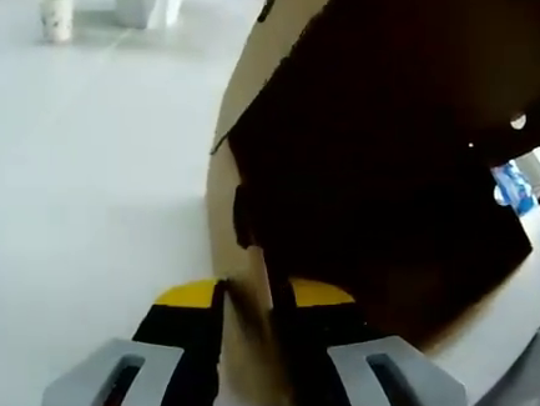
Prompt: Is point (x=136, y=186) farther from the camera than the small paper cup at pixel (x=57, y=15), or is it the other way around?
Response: The small paper cup at pixel (x=57, y=15) is farther.

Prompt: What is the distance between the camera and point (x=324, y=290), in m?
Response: It's about 0.097 m away.

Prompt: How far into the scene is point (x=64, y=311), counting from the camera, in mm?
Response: Close to 121 mm.

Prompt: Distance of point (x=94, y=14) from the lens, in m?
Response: I'd estimate 0.370 m.

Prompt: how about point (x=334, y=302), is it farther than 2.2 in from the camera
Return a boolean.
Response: true

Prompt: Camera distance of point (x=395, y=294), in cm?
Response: About 17.9 cm.

